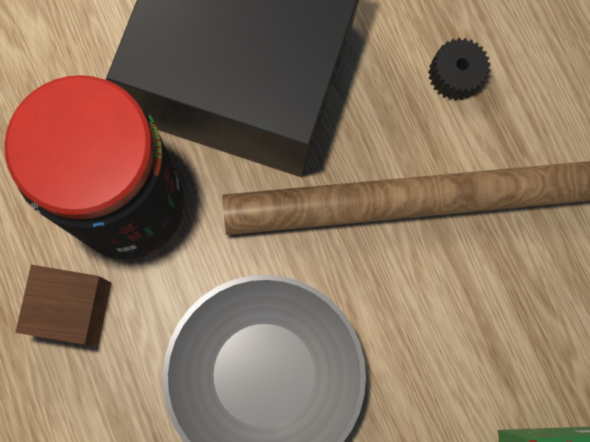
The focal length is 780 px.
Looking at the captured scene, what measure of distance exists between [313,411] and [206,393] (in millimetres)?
64

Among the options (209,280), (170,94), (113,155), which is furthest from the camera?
(209,280)

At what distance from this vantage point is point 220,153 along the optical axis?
489 mm

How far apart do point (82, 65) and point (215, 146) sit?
102 mm

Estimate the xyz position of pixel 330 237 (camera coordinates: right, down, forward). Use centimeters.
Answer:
(2.2, 1.0, 48.3)

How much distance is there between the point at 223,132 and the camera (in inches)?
17.46

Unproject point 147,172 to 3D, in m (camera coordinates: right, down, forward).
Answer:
(-0.066, -0.022, 0.351)

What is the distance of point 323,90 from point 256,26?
0.168 feet

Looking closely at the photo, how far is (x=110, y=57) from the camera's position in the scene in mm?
496

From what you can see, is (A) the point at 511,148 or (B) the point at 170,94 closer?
(B) the point at 170,94

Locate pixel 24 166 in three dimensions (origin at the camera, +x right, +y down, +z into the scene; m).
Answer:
(-0.118, -0.024, 0.339)

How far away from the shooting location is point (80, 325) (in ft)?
1.406

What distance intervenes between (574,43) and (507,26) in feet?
0.150

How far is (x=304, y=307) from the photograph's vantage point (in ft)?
1.500

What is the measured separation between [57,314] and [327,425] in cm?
16.4

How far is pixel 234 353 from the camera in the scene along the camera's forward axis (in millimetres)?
464

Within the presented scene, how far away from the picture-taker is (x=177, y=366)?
1.448 feet

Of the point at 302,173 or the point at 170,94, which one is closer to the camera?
the point at 170,94

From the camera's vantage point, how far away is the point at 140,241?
42.3 cm

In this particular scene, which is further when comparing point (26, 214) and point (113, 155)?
point (26, 214)

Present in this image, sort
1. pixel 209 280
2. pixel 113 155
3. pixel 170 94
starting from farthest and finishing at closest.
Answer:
pixel 209 280 > pixel 170 94 > pixel 113 155

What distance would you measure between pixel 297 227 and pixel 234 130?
0.245 feet

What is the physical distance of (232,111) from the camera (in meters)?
0.416
